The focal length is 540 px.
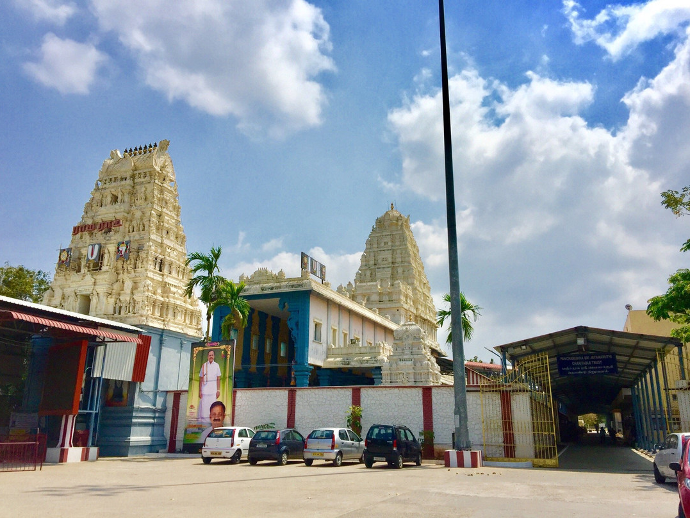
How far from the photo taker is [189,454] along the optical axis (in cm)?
2576

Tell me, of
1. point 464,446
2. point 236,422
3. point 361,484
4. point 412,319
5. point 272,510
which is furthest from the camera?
point 412,319

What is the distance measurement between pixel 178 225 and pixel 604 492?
39216 millimetres

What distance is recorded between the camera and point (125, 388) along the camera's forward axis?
90.7 feet

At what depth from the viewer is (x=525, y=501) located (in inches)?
393

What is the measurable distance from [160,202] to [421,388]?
95.7 feet

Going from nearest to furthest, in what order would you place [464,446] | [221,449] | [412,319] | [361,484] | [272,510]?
[272,510]
[361,484]
[464,446]
[221,449]
[412,319]

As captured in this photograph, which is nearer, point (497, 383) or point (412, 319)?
point (497, 383)

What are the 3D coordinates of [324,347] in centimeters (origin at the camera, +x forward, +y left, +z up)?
(3328, 127, -547)

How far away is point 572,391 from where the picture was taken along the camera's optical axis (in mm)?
39572

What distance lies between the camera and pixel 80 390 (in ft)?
74.7

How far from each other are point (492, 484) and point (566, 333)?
943cm

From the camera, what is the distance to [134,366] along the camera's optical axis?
87.9 ft

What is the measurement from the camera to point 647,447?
27.8 m

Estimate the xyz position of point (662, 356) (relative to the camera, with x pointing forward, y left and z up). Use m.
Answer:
(20.57, -12.17, -3.72)

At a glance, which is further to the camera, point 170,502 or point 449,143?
point 449,143

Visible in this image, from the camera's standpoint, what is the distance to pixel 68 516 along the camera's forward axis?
854cm

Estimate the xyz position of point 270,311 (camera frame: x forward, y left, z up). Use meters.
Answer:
(38.03, 5.27, -3.75)

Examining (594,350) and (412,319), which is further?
(412,319)

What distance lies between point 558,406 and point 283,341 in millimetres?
21183

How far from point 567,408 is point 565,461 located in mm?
38212

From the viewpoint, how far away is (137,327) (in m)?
29.0

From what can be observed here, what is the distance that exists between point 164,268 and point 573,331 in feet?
104
